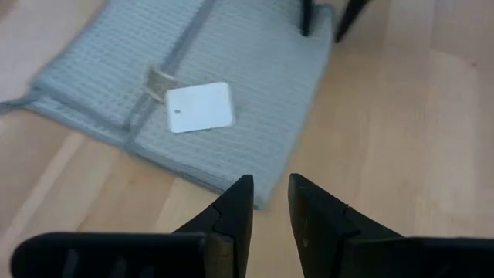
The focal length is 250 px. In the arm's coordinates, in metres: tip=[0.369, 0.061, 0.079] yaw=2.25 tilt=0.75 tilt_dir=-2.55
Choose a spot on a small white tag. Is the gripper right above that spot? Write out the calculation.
Small white tag: pixel (199, 104)
Going straight down, the gripper lands at: (255, 210)
Gap right in the picture ≈ -0.045 m
Gap up in the picture ≈ 0.084 m
Picture right, in the arm's axes = (cos(yaw), sin(yaw)) = (cos(2.25), sin(2.25)) = (-0.628, 0.778)
Picture up, in the arm's axes = (-sin(yaw), cos(yaw)) = (-0.778, -0.628)
Move = gap right · picture right + gap up · picture up = -0.045 · (-0.628, 0.778) + 0.084 · (-0.778, -0.628) = (-0.037, -0.088) m
Goal = tip + move = (0.369, 0.061) + (-0.037, -0.088) = (0.332, -0.027) m
Length of the move = √((-0.037)² + (-0.088)²) = 0.095 m
Lined up (within 0.02 m)? 0.095 ≥ 0.02, so no
